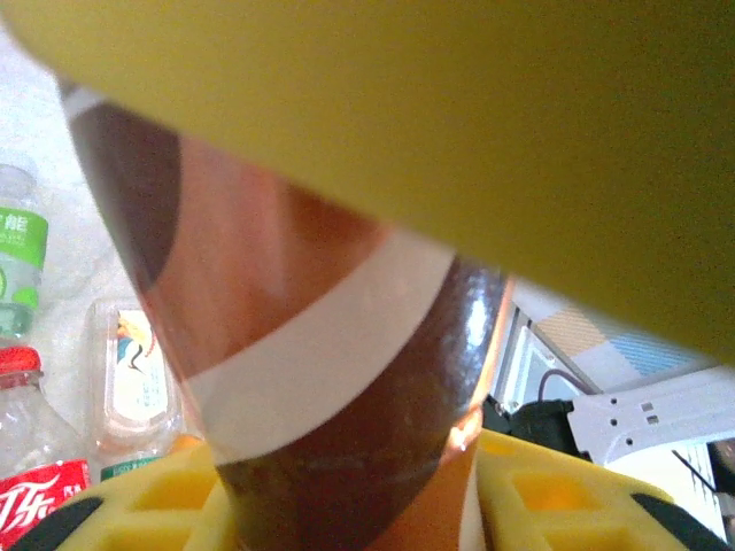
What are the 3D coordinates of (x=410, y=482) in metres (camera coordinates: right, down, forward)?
(0.007, 0.027, 0.060)

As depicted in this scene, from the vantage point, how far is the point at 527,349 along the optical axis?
70.7cm

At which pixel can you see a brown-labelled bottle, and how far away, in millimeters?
(345, 379), 54 millimeters

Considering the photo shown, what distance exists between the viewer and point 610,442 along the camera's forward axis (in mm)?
399

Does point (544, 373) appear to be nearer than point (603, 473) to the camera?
No

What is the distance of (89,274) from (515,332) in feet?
1.92

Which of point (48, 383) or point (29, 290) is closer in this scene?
point (29, 290)

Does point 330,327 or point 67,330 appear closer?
point 330,327

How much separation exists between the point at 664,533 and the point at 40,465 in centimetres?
30.2

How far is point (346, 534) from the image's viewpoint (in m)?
0.06

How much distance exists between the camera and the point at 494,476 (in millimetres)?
67

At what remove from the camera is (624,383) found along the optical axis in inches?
29.62

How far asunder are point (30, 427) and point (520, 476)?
30.8 centimetres

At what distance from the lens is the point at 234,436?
0.194ft

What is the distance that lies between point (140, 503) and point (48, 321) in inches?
13.58

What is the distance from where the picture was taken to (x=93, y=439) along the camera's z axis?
11.26 inches

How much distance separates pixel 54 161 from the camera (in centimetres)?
40.4

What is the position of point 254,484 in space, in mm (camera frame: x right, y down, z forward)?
(-14, 28, 61)
